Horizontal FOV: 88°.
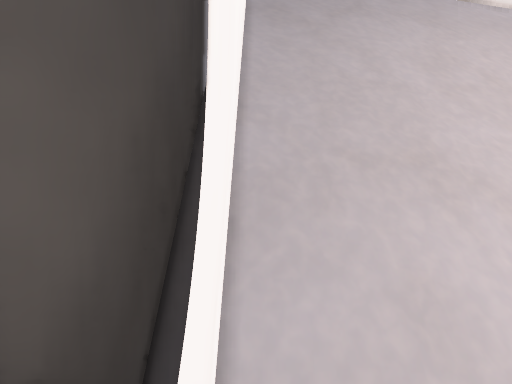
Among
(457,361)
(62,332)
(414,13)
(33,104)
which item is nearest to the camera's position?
(33,104)

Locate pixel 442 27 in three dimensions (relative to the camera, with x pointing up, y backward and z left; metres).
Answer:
(0.995, -1.593, -1.129)

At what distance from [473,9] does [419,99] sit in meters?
1.517

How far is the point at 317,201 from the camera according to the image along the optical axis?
0.705 meters

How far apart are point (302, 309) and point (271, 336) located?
83 mm

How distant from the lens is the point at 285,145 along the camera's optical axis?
818mm

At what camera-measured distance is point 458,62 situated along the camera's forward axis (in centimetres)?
132.8

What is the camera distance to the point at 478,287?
2.018 feet

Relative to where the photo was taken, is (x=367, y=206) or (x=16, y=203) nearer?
(x=16, y=203)

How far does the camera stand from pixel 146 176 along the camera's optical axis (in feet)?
1.235

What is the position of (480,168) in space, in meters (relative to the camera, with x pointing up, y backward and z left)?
(0.077, -0.867, -0.739)

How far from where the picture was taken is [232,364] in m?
0.469

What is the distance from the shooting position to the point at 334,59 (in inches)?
46.72

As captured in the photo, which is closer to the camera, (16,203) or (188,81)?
(16,203)

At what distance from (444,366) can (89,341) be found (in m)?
0.615

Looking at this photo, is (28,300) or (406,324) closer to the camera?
(28,300)

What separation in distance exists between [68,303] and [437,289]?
698 mm

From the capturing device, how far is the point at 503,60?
1.412m

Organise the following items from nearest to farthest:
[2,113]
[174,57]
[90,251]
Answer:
[2,113], [90,251], [174,57]

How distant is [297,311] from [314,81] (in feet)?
2.873

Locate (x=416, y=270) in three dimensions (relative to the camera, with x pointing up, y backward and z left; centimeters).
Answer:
(-18.5, -62.1, -37.9)

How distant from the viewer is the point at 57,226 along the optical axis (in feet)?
0.622

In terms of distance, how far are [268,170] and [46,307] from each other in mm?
610
